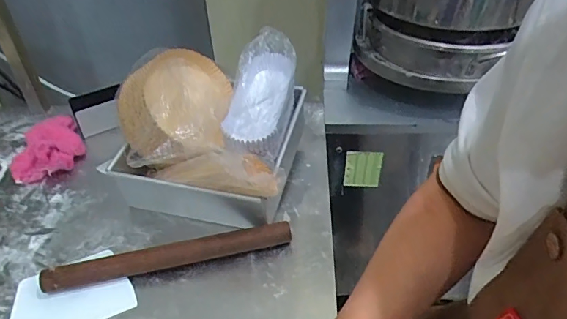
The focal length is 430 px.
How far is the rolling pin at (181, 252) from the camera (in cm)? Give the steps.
Opposite edges: (39, 283), (290, 229)
Physical span ~ 30.5 cm
Apparent span = sqrt((290 - 39)**2 + (283 - 229)**2) = 257 px
Depth = focal length * physical span / apparent span = 430 * 30.5 / 257 = 51.0 cm
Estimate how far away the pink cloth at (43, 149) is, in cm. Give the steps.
Opposite edges: (9, 168), (83, 142)
Physical span ~ 12.6 cm
Apparent span = sqrt((83 - 9)**2 + (168 - 142)**2) = 78 px
Depth = focal length * physical span / apparent span = 430 * 12.6 / 78 = 69.5 cm
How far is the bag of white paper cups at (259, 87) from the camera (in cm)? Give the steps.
Opposite edges: (280, 31), (247, 151)
Physical span ~ 15.5 cm
Apparent span = sqrt((280 - 247)**2 + (151 - 31)**2) = 124 px
Depth = focal length * physical span / apparent span = 430 * 15.5 / 124 = 53.8 cm
